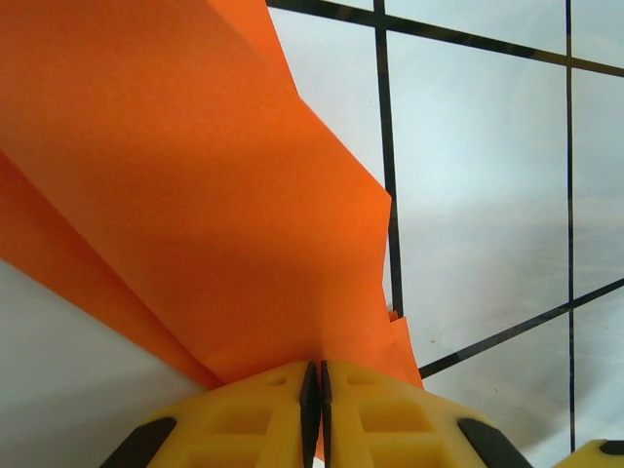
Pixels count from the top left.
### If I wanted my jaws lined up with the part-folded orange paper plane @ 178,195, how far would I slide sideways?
2.5 centimeters left.

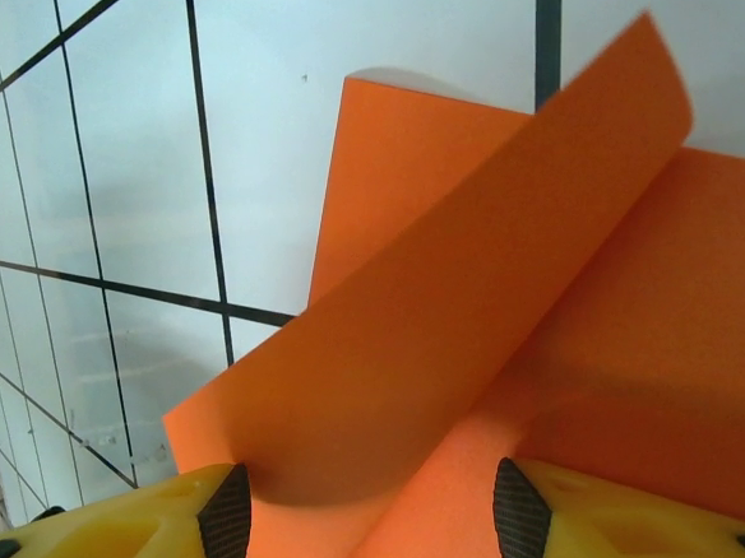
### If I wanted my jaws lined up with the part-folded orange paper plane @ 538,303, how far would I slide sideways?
2.5 centimeters right.

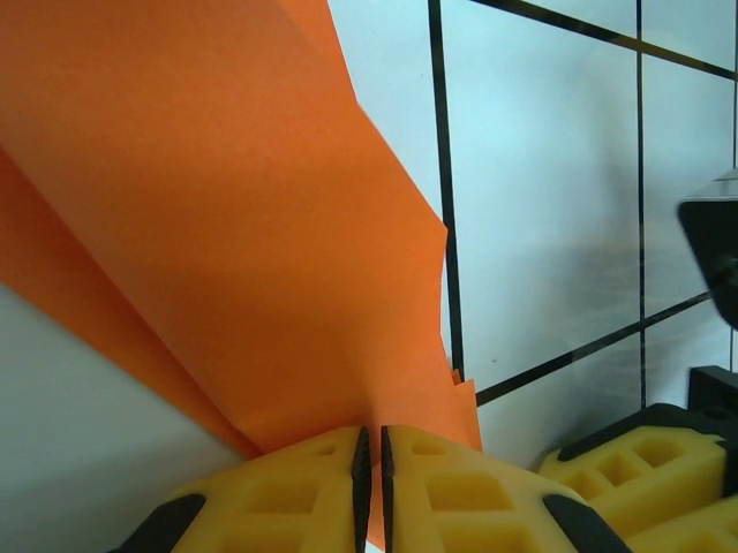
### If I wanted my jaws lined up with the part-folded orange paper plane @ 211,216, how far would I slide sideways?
2.5 centimeters left.

